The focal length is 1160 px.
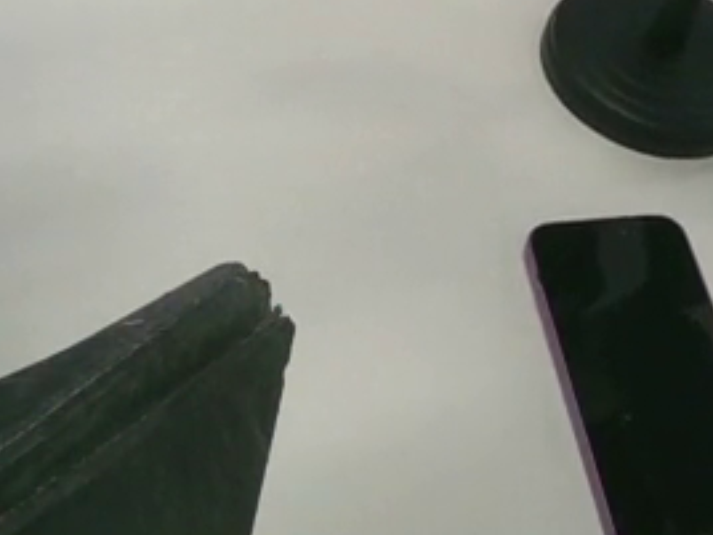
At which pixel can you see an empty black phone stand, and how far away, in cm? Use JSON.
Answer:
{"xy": [655, 65], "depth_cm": 52.6}

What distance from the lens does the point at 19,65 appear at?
49.7cm

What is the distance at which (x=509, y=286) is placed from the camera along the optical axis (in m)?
0.46

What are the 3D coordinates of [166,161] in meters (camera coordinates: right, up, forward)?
(-0.072, 0.043, 0.476)

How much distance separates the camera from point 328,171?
48.4 centimetres

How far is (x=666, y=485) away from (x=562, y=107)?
18.8 cm

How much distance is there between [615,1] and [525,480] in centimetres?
25.3

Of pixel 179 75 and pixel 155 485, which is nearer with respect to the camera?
pixel 155 485

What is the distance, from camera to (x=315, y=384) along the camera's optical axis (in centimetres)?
42.6

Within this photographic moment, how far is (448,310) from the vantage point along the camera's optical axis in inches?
17.75

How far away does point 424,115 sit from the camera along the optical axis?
507 millimetres

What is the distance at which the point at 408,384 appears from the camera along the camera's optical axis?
430 mm

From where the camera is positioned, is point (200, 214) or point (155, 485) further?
point (200, 214)

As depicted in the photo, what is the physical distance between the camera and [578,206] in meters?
0.49

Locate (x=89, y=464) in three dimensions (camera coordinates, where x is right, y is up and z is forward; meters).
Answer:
(-0.021, -0.016, 0.101)

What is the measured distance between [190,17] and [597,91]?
0.18 meters

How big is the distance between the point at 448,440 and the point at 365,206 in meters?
0.11

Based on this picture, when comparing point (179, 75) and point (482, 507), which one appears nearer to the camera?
point (482, 507)
